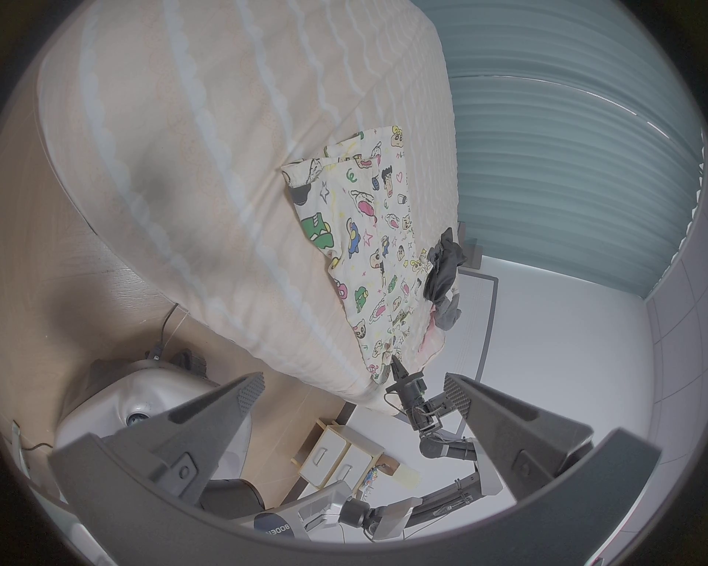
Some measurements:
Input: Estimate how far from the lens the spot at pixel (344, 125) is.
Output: approx. 21.5cm
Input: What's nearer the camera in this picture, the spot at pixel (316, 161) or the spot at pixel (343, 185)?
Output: the spot at pixel (316, 161)
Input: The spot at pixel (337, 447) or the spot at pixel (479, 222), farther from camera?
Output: the spot at pixel (479, 222)
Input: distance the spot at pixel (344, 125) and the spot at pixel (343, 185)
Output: approx. 8.9cm
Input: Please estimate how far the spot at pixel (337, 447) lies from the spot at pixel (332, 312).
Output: approx. 117.5cm
